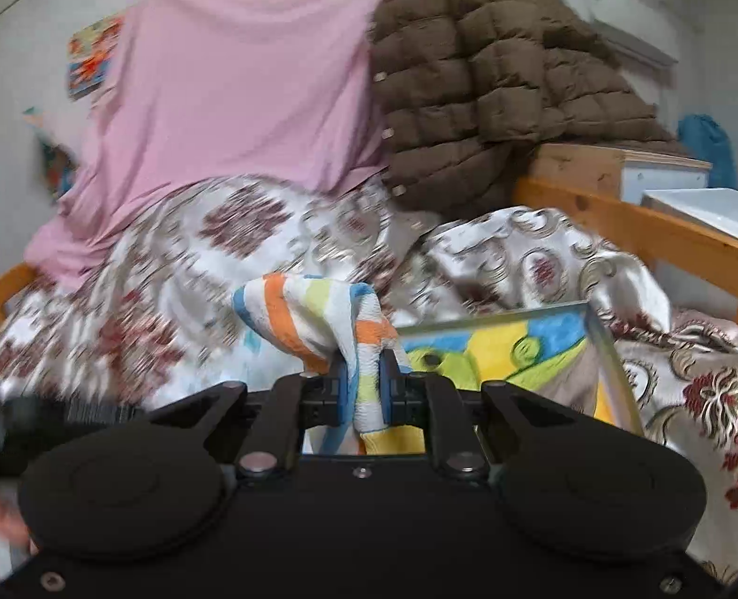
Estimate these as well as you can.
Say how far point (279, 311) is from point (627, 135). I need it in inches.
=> 30 inches
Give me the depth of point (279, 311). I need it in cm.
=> 13 centimeters
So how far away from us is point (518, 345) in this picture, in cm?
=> 33 centimeters
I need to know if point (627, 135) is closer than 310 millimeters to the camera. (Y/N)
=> N
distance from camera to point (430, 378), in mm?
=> 101 millimeters
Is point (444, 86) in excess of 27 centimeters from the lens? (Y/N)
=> Y
